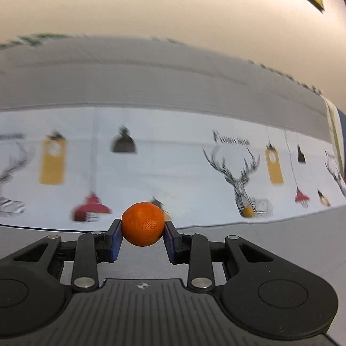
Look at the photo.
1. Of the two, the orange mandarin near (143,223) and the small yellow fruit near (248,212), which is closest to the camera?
orange mandarin
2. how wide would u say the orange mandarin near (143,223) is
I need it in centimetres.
2.9
